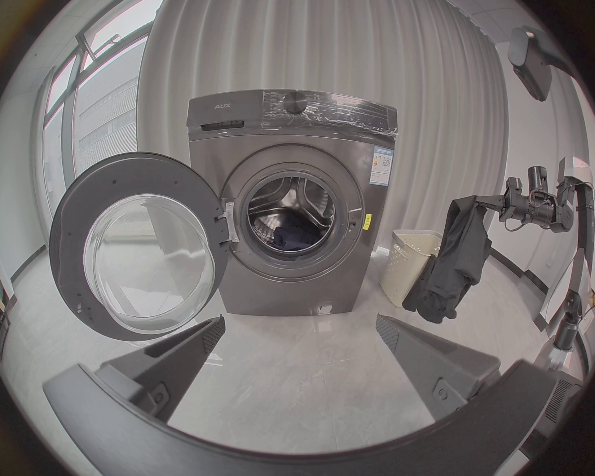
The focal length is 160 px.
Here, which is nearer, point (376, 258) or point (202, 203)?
point (202, 203)

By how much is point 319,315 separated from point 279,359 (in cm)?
27.9

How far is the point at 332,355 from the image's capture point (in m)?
0.544

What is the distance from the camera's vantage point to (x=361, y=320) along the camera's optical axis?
0.690m

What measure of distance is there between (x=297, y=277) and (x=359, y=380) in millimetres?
463

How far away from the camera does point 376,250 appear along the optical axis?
1259mm

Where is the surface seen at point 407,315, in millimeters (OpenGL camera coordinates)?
(585, -411, -695)

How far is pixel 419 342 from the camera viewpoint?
55mm

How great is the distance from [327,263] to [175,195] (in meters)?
0.504

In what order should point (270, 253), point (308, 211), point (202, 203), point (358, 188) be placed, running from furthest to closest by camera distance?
point (308, 211) > point (270, 253) > point (358, 188) > point (202, 203)

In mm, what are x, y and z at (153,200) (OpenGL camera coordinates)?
(-291, 74, -254)

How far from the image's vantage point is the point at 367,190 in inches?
17.70

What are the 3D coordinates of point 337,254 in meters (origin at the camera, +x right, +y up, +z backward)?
(0.140, -0.061, -0.556)

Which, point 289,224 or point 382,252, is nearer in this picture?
point 289,224

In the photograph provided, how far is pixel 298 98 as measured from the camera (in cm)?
31.6

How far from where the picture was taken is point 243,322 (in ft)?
2.177

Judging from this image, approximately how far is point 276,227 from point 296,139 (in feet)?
1.530

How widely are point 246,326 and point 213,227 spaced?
488mm

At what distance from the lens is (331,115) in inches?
13.52

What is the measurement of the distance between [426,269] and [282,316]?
0.684 m

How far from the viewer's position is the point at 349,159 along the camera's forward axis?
0.406 metres

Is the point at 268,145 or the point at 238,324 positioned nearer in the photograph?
the point at 268,145

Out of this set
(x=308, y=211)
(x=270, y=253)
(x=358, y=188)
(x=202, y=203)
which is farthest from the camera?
(x=308, y=211)
